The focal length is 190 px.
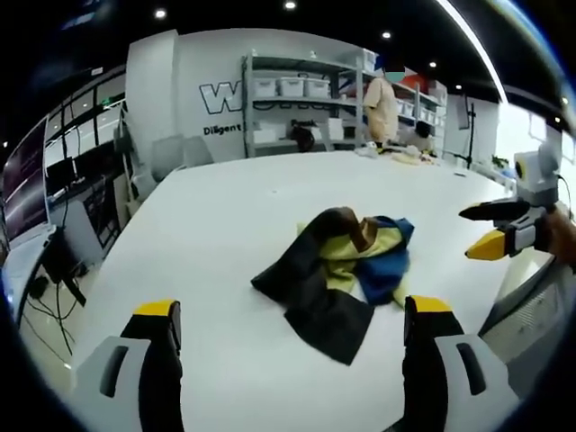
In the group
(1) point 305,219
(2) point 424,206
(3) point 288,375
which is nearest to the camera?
(3) point 288,375

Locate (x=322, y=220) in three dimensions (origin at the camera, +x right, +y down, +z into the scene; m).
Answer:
(0.038, 0.005, 0.238)

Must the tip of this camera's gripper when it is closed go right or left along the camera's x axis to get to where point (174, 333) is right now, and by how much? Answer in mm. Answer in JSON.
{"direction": "left", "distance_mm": 54}

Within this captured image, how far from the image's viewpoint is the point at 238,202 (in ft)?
1.691

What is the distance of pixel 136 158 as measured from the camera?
1677 millimetres

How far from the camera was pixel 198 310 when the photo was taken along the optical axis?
21.3 cm

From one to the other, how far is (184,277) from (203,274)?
0.119 feet

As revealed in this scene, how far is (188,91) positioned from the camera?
1.869 m

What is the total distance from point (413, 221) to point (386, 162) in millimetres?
749

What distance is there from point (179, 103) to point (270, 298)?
272.8cm

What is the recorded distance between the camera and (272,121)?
252.1cm

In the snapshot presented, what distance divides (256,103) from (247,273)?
2.667 metres

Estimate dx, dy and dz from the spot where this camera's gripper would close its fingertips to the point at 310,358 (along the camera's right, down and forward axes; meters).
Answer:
(0.022, 0.102, 0.037)

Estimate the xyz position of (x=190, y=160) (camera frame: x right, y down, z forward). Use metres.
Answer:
(-1.086, -0.589, 1.774)

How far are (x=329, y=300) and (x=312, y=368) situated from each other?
0.294 ft

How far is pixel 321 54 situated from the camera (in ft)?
7.324

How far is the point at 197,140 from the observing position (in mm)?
1824

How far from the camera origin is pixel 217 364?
14.9 cm

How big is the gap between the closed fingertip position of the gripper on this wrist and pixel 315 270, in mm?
122

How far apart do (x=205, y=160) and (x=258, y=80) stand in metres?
1.101

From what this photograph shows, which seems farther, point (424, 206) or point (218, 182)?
point (218, 182)

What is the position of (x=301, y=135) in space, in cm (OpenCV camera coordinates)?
(11.1, -100.4, 224.0)

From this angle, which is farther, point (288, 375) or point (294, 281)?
point (294, 281)

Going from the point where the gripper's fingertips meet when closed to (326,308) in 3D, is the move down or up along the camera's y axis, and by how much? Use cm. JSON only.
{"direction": "down", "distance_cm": 5.9}

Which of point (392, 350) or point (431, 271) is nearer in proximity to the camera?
point (392, 350)

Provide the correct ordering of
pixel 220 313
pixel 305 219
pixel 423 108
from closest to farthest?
pixel 220 313 → pixel 305 219 → pixel 423 108

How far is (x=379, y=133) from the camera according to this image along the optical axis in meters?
1.393
